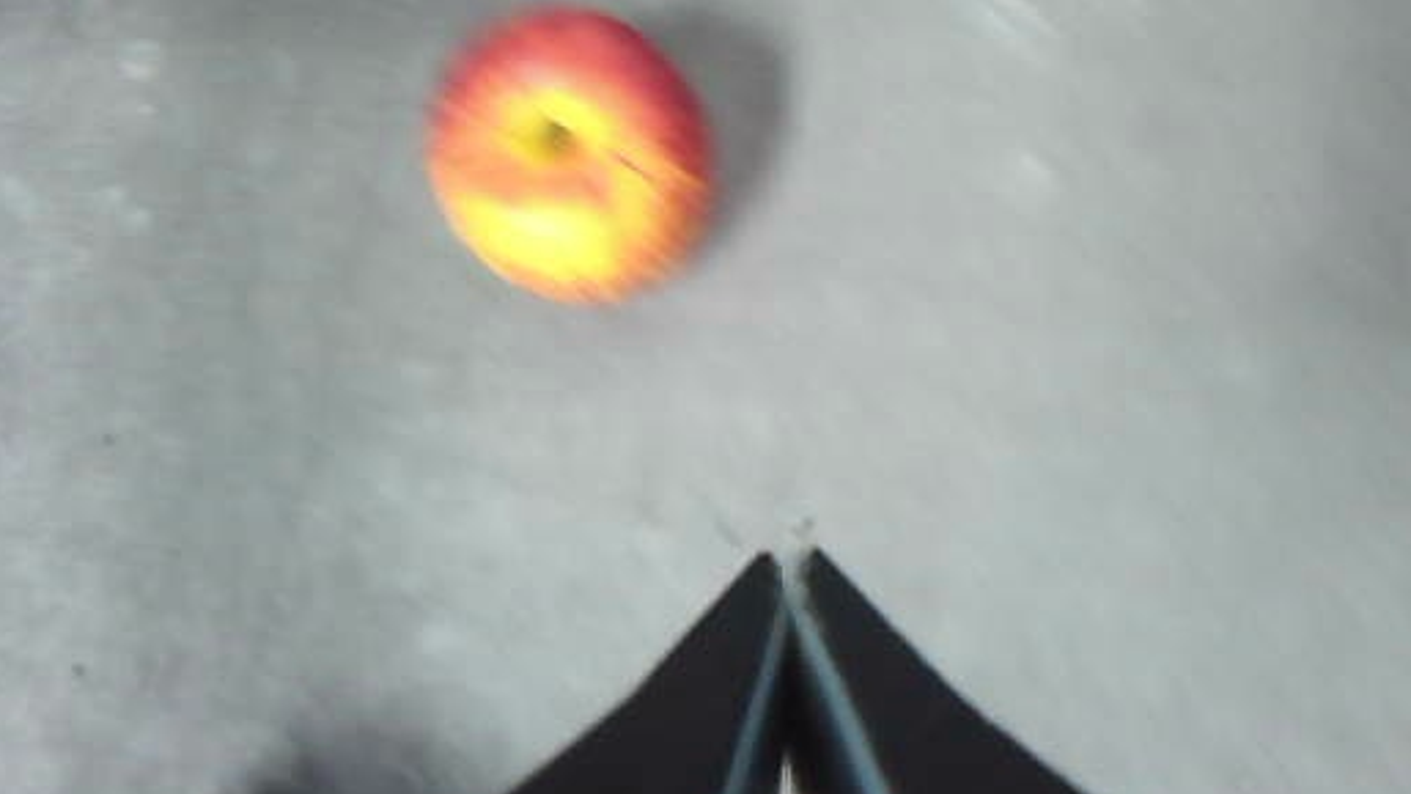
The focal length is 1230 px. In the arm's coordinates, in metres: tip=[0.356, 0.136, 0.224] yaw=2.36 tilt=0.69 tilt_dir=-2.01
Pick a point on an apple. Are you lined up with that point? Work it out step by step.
Apple: pixel (569, 146)
Where the gripper would land if it went straight down: (1009, 675)
Offset right in the picture ≈ -0.099 m
Offset up in the picture ≈ 0.126 m
Picture right, in the arm's axes = (cos(yaw), sin(yaw)) = (cos(2.36), sin(2.36)) = (-0.710, 0.704)
Picture up, in the arm's axes = (-sin(yaw), cos(yaw)) = (-0.704, -0.710)
Move = offset right · picture right + offset up · picture up = -0.099 · (-0.710, 0.704) + 0.126 · (-0.704, -0.710) = (-0.018, -0.159) m
Goal = tip + move = (0.356, 0.136) + (-0.018, -0.159) = (0.338, -0.023) m
Length of the move = √((-0.018)² + (-0.159)²) = 0.160 m
Lined up (within 0.02 m)? 0.160 ≥ 0.02, so no
